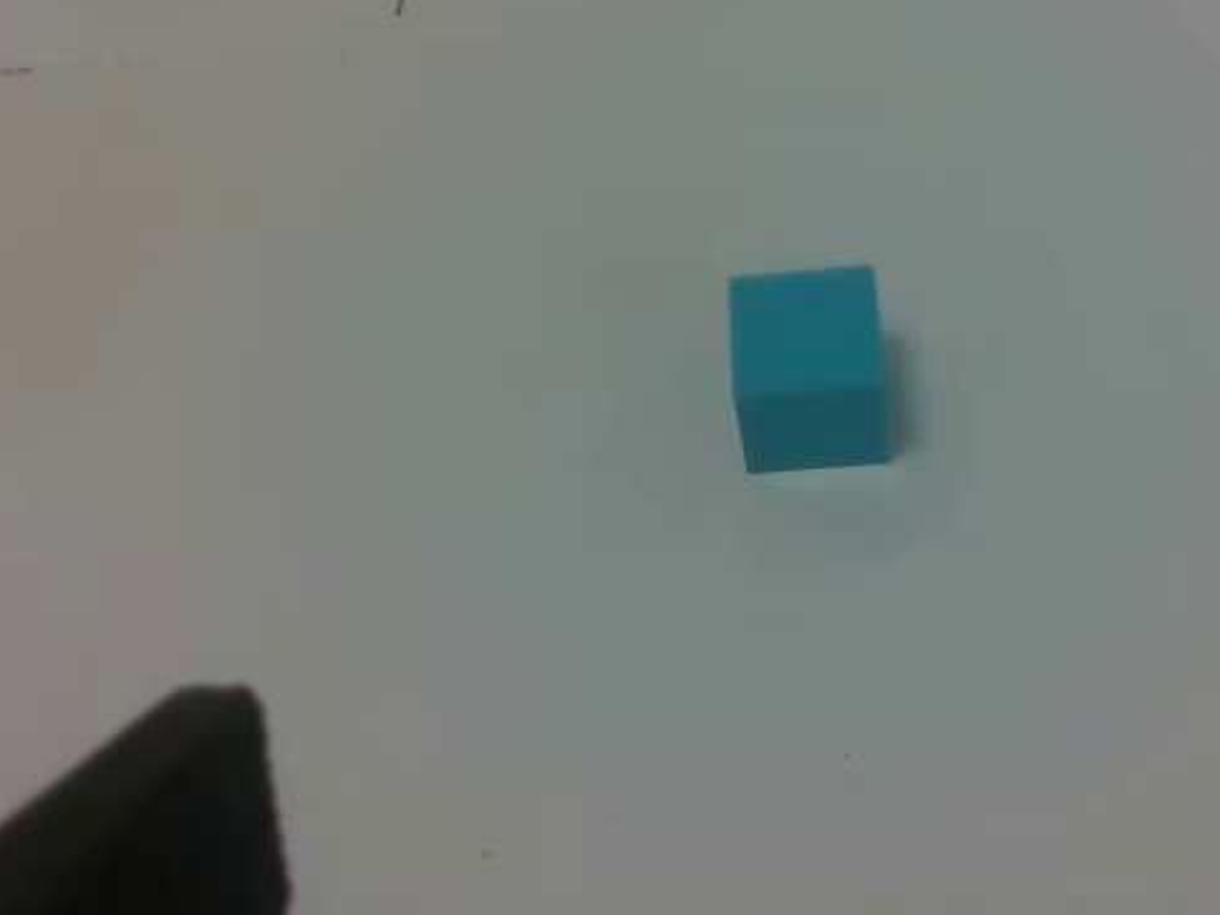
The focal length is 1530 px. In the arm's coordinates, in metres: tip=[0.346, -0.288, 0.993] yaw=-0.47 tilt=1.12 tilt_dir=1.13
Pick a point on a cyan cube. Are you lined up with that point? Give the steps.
Cyan cube: at (807, 371)
Where the gripper would land if it went straight down: below the image
Error right in the image ≈ 0.009 m
Error up in the image ≈ 0.208 m
Image right, in the arm's axes = (cos(yaw), sin(yaw)) = (cos(-0.47), sin(-0.47)) = (0.892, -0.453)
Image up, in the arm's axes = (-sin(yaw), cos(yaw)) = (0.453, 0.892)
Move = error right * image right + error up * image up = 0.009 * (0.892, -0.453) + 0.208 * (0.453, 0.892) = (0.102, 0.181) m
Target = tip + move = (0.346, -0.288) + (0.102, 0.181) = (0.448, -0.107) m
Distance to move = sqrt(0.102^2 + 0.181^2) = 0.208 m
Lined up (within 0.02 m)? 0.208 >= 0.02, so no
